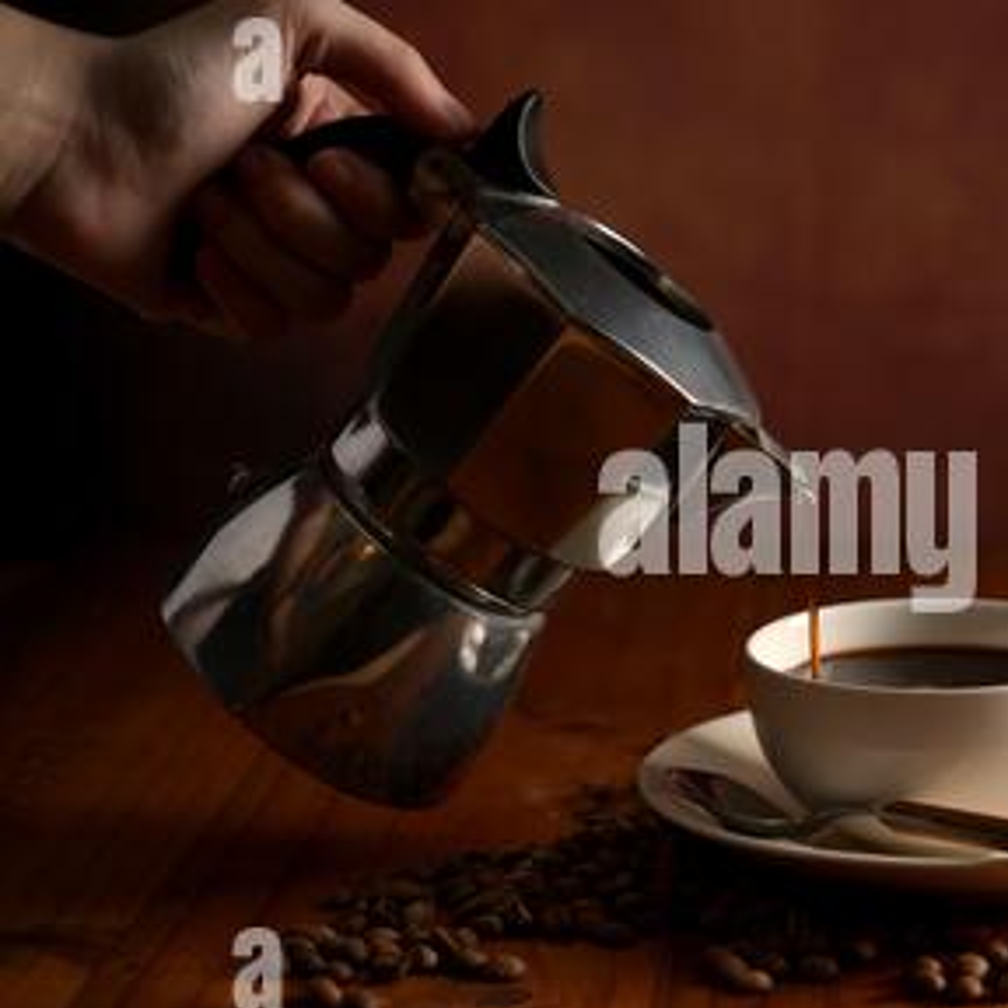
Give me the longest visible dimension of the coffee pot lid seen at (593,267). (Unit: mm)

108 millimeters

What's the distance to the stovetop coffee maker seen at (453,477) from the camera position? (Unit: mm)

1003 millimeters

